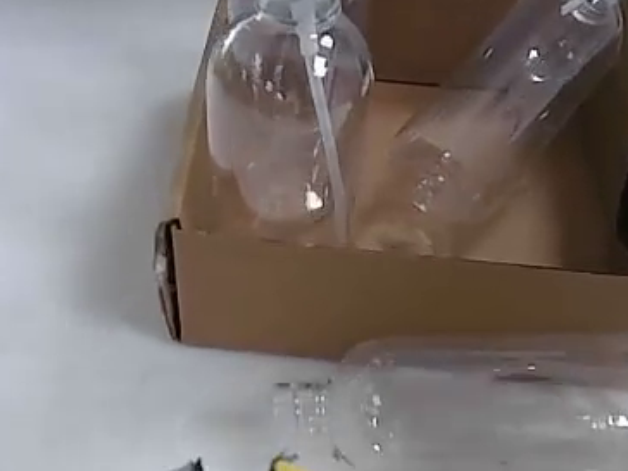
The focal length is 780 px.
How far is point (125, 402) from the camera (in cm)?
26.6
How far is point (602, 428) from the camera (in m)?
0.24
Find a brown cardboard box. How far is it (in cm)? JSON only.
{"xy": [552, 271], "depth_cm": 22.6}
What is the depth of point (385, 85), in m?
0.37
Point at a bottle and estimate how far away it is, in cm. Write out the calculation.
Position in the image: (459, 156)
Edge pixels: (454, 74), (540, 148)
Span in pixels = √((540 − 454)² + (148 − 74)²) = 113 px
Physical span ≈ 5.0 cm
Depth = focal length × physical span / span in pixels = 780 × 5.0 / 113 = 34.5 cm
